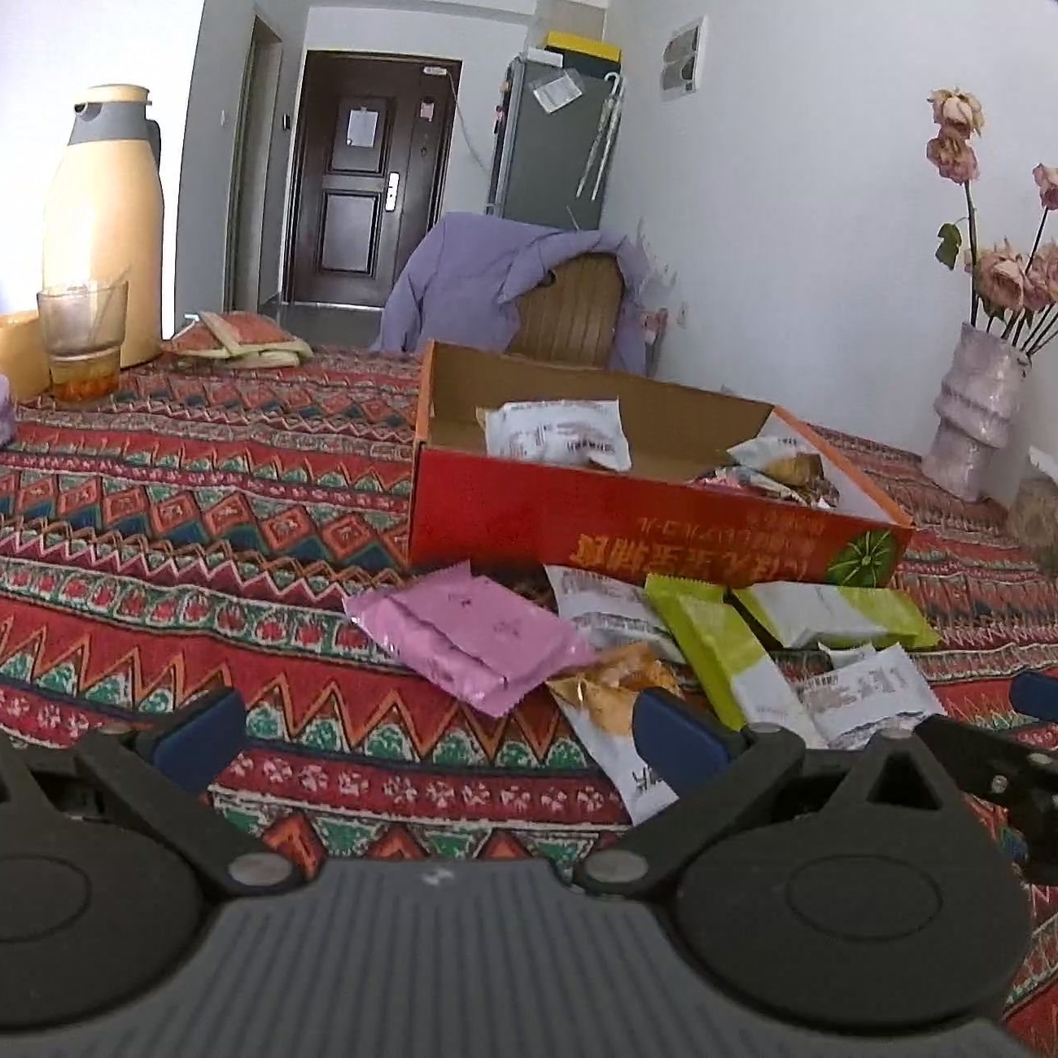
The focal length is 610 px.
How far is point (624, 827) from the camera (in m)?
0.20
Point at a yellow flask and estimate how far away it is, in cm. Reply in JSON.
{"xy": [105, 222], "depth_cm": 47.9}
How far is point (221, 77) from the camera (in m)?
2.22
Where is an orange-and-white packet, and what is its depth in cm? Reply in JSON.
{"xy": [618, 702], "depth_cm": 23.4}
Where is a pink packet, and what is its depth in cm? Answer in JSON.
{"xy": [466, 633], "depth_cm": 25.1}
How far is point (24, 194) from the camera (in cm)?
203.5
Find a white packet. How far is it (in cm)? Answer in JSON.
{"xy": [557, 432], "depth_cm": 30.0}
